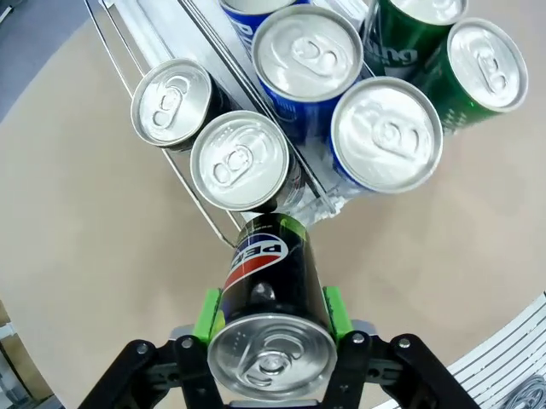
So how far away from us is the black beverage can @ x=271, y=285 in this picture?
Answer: 11.6 centimetres
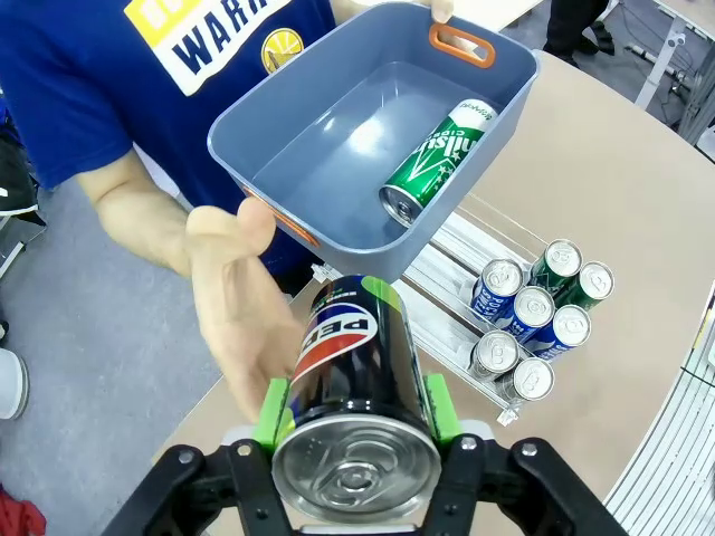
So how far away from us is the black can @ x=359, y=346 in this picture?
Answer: 12.9 centimetres
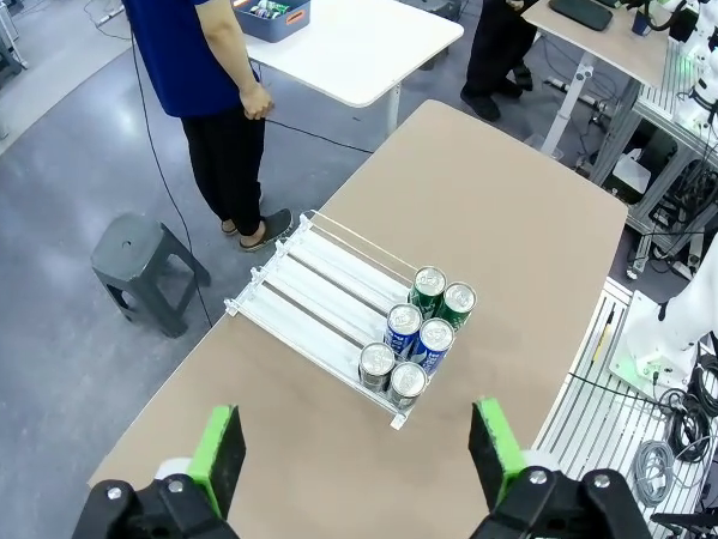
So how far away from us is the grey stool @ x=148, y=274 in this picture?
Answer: 138.1 centimetres
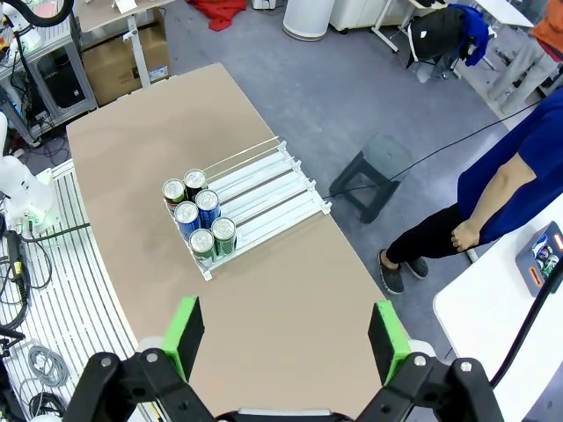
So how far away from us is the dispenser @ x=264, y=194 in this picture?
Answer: 85.3 centimetres
